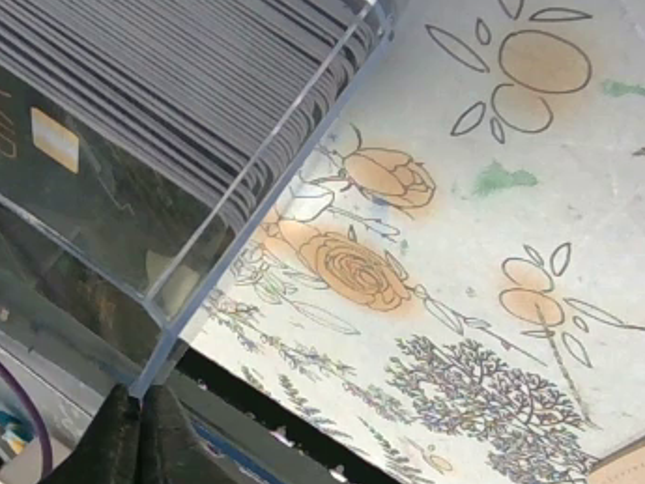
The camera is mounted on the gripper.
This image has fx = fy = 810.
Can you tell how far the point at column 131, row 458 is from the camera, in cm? 10.0
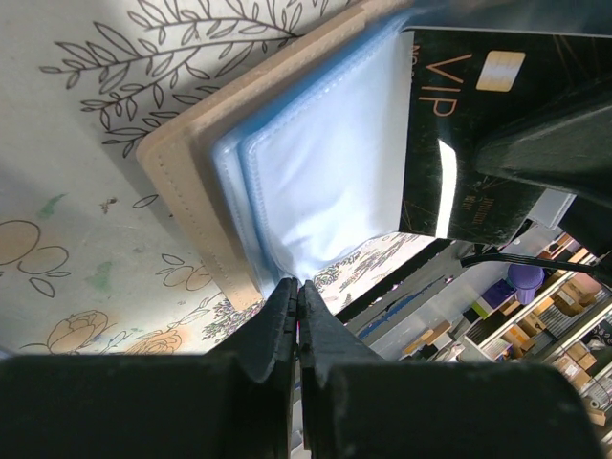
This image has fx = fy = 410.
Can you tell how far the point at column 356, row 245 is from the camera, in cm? 15.4
